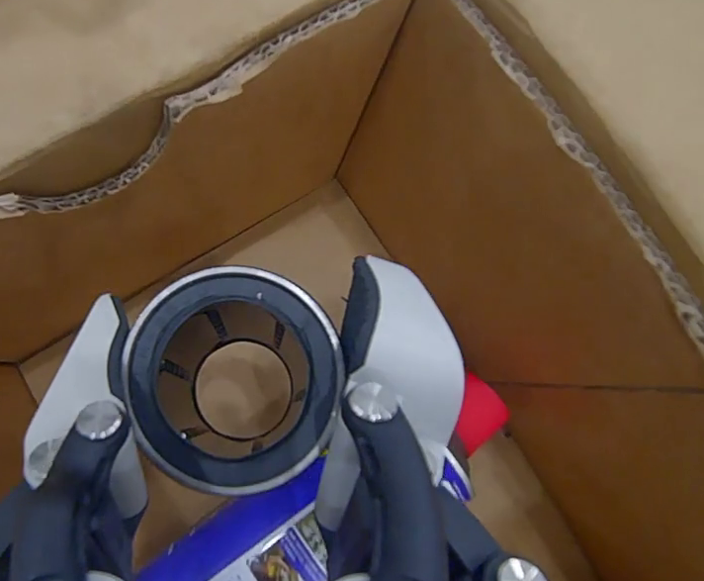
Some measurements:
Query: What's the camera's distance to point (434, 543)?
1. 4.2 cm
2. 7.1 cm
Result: 2
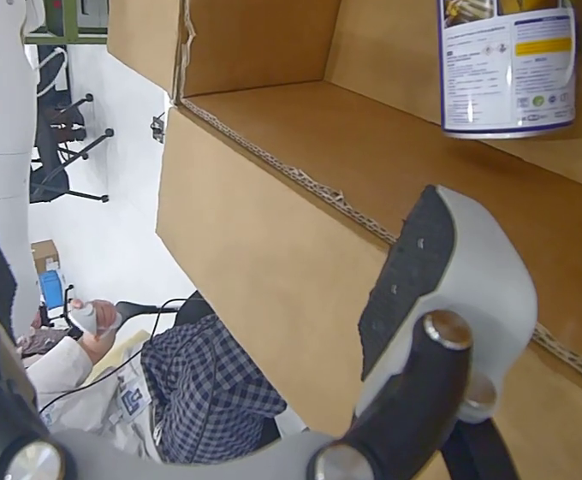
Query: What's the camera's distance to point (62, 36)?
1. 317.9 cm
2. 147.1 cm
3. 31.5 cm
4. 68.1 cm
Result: 2
